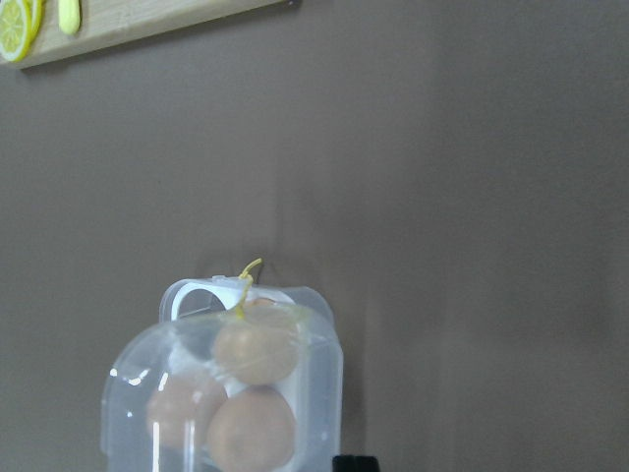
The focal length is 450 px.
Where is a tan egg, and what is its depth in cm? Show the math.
Location: (252, 428)
Edge pixels: (209, 429), (295, 429)
Size in pixels = 295 - 209 = 86 px
Real size: about 4.3 cm
Depth = focal length * real size / size in pixels = 450 * 4.3 / 86 = 22.5 cm
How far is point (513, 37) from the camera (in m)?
0.206
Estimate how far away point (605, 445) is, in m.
0.189
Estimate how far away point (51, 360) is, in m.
0.415
